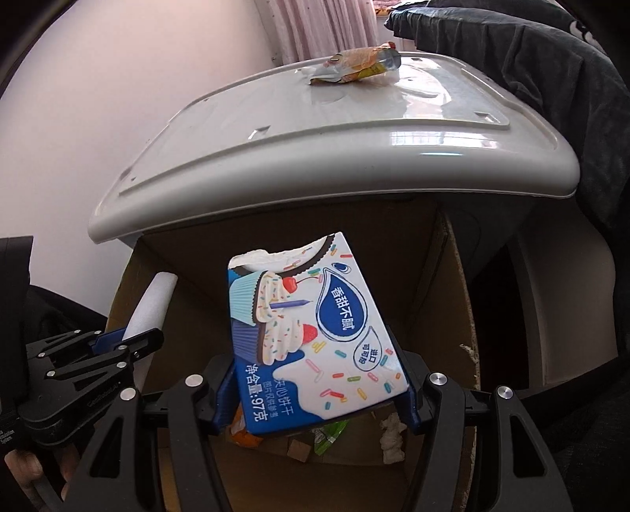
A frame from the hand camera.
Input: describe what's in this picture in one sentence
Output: A black gripper holds a blue and white box with cupcakes and sprinkles printed on it above an open cardboard box, with a pale plastic lid behind and an orange and silver packet on top of it.
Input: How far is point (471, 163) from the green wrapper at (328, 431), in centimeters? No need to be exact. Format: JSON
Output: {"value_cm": 37}
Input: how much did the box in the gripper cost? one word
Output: Unknown
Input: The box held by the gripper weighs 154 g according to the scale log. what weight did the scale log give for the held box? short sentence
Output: The scale log gives it as 154 g.
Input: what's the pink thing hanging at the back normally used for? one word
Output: Curtain
